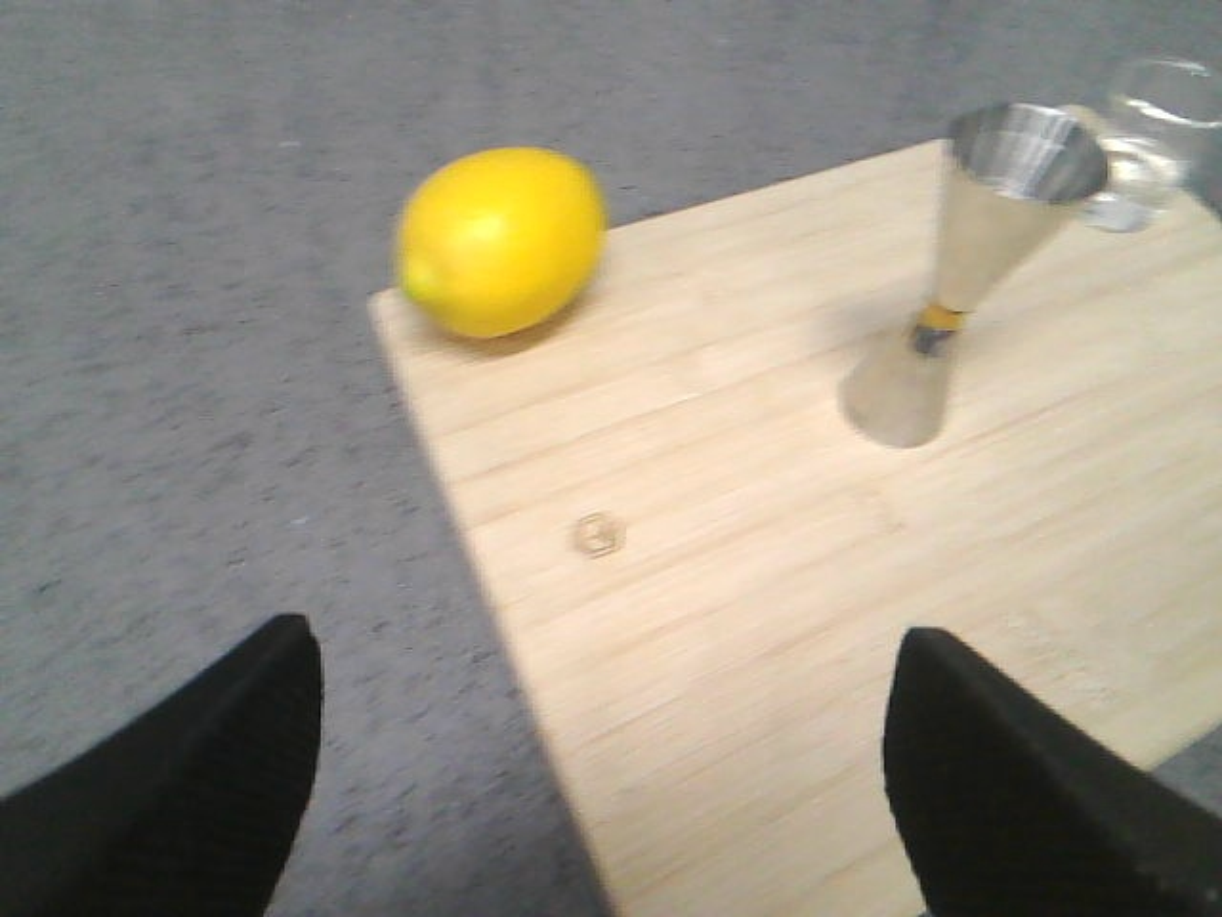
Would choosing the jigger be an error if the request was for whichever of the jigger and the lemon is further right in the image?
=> No
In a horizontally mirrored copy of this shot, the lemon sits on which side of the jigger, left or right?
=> Right
